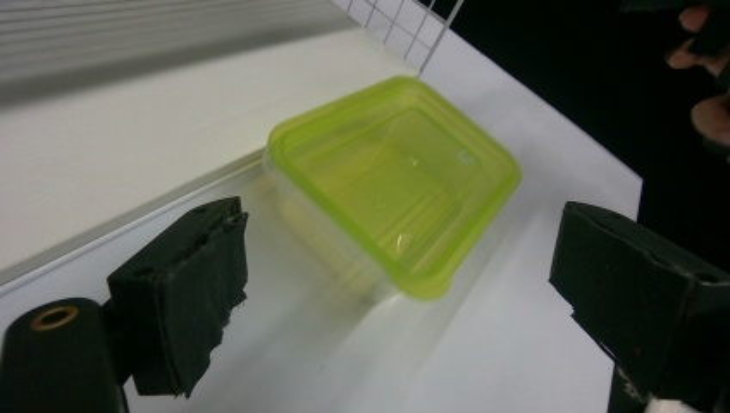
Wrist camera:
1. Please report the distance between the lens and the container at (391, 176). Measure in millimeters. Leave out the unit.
268
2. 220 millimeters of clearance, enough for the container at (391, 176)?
Yes.
